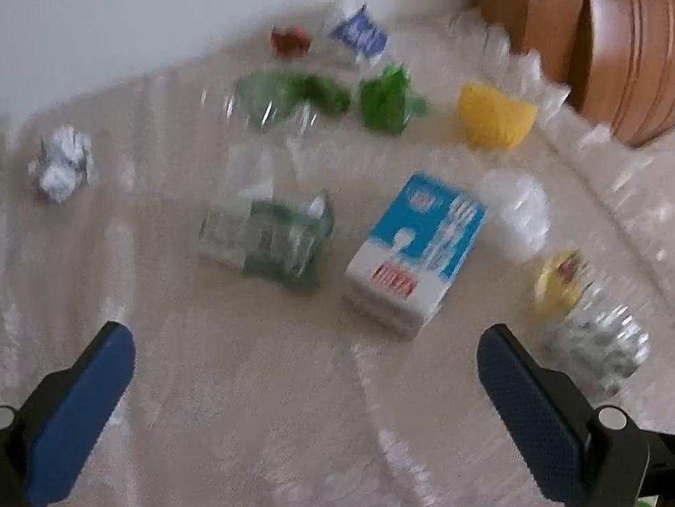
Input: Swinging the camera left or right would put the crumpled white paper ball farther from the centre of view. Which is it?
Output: right
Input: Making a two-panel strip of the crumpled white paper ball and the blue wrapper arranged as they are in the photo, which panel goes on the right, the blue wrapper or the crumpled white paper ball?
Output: the blue wrapper
